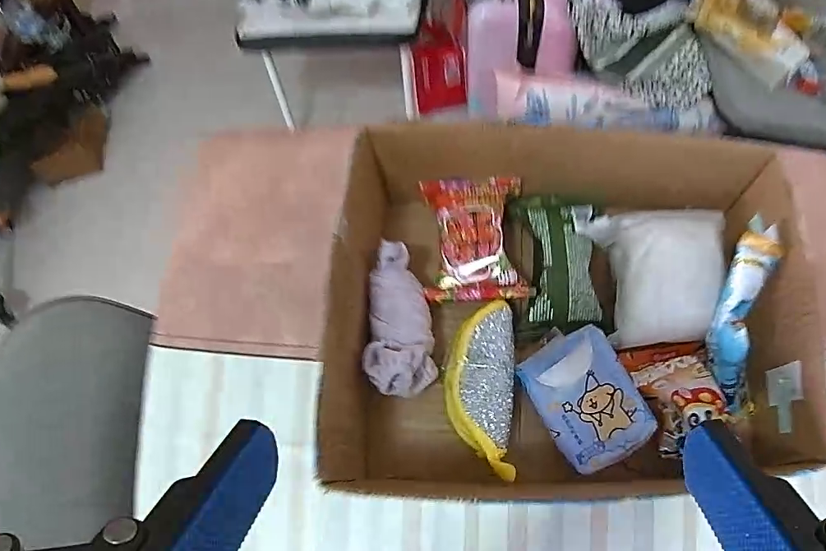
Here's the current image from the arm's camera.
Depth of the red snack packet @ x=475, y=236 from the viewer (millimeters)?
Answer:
Approximately 355 mm
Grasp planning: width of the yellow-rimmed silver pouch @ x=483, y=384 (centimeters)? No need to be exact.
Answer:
Approximately 4 cm
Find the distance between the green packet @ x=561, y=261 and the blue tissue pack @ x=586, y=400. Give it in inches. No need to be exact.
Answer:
Approximately 4 in
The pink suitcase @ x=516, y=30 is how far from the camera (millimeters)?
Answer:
Approximately 838 mm
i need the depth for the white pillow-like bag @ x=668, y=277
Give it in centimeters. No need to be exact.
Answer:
Approximately 33 cm
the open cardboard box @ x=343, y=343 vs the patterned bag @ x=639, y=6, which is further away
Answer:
The patterned bag
